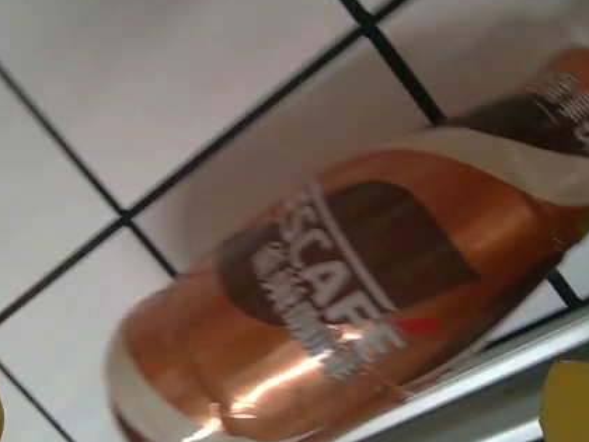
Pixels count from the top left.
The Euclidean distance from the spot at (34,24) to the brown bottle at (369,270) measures 127 millimeters.
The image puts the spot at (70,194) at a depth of 184 millimeters.
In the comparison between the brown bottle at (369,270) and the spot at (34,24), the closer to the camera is the brown bottle at (369,270).
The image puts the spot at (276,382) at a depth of 122 millimeters.
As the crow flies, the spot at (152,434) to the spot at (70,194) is 90 millimeters.
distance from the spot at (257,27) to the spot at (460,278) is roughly 85 millimeters
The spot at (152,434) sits 130 millimeters from the camera.
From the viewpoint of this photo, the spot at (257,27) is 149 millimeters away.
